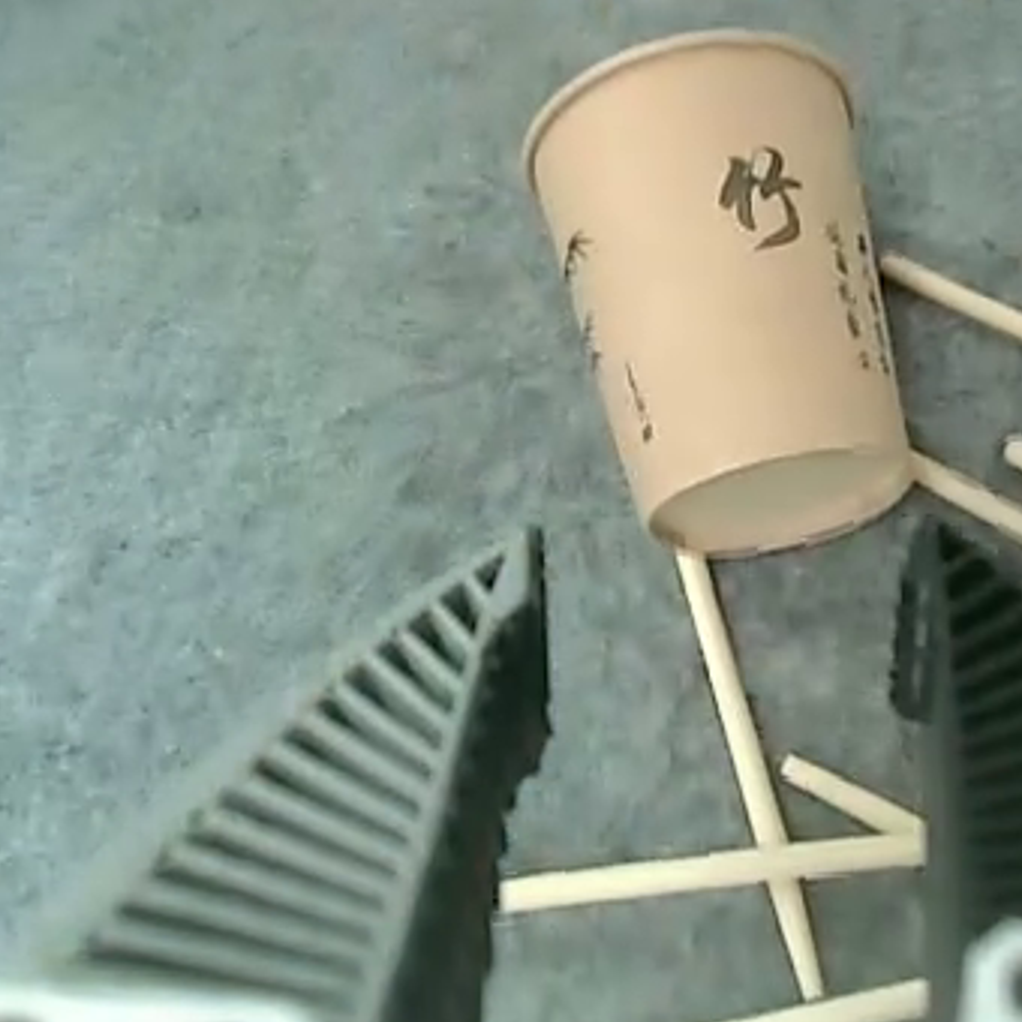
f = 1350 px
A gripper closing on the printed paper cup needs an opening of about 2.3 inches.
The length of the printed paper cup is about 4.1 inches.
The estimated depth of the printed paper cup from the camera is 9.8 inches.
